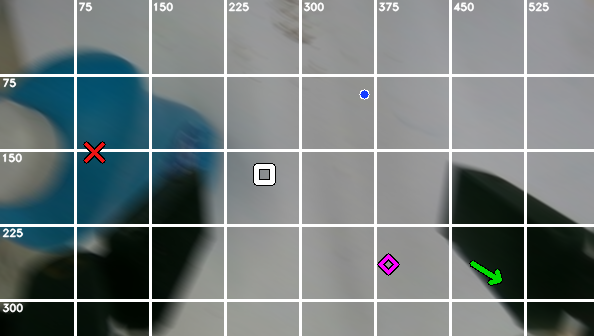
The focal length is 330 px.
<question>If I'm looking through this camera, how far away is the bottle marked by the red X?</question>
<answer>11.6 cm</answer>
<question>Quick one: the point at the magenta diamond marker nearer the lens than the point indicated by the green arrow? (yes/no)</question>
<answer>no</answer>
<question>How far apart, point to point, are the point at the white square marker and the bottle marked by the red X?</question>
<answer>17.3 cm</answer>
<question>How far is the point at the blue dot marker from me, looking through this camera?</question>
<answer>28.9 cm</answer>
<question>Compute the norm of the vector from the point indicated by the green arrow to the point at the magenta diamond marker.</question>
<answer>21.1 cm</answer>
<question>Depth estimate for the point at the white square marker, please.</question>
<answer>28.3 cm</answer>
